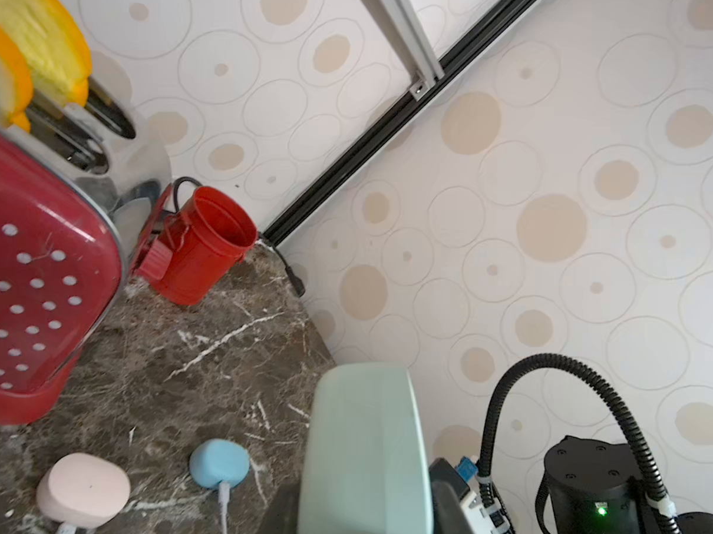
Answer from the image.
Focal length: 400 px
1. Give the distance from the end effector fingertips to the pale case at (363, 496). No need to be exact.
about 19 mm
